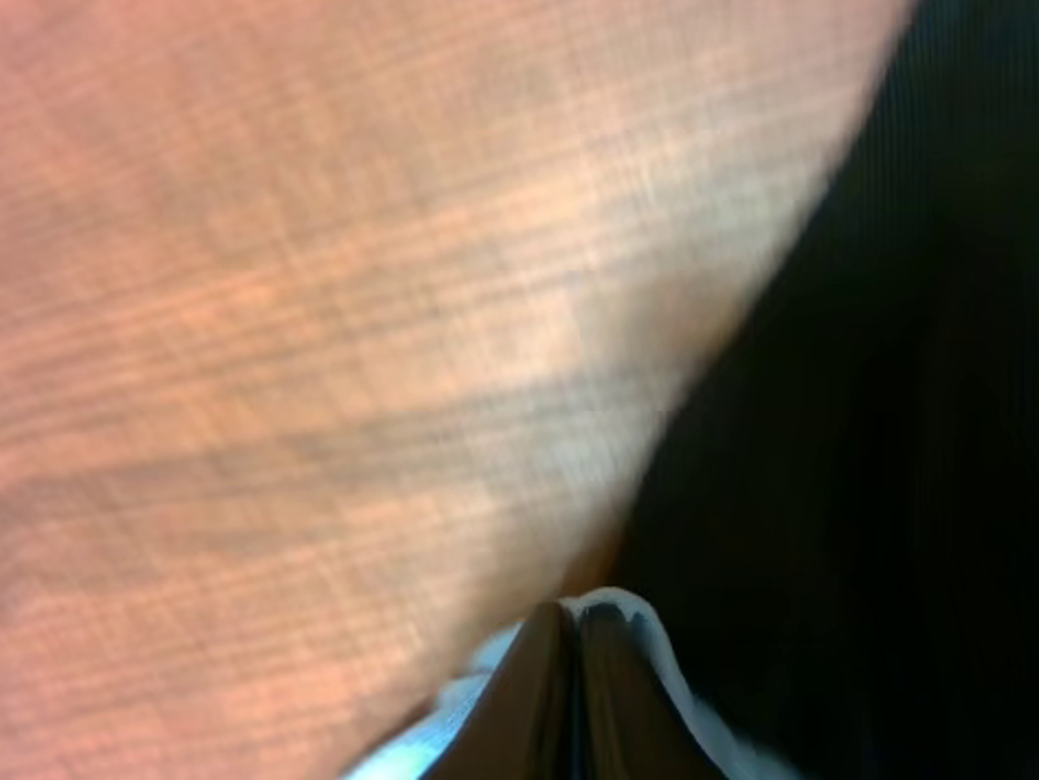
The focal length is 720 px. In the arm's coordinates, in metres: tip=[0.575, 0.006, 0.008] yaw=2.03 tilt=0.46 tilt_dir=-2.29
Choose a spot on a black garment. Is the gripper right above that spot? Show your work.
Black garment: pixel (954, 541)
Where the gripper would land: (588, 612)
Error right in the image ~ 0.051 m
Error up in the image ~ 0.014 m
Image right, in the arm's axes = (cos(yaw), sin(yaw)) = (cos(2.03), sin(2.03)) = (-0.443, 0.896)
Image up, in the arm's axes = (-sin(yaw), cos(yaw)) = (-0.896, -0.443)
Move = error right * image right + error up * image up = 0.051 * (-0.443, 0.896) + 0.014 * (-0.896, -0.443) = (-0.035, 0.039) m
Target = tip + move = (0.575, 0.006) + (-0.035, 0.039) = (0.540, 0.045) m
Distance to move = sqrt((-0.035)**2 + 0.039**2) = 0.052 m
Lined up (within 0.02 m)? 0.052 >= 0.02, so no
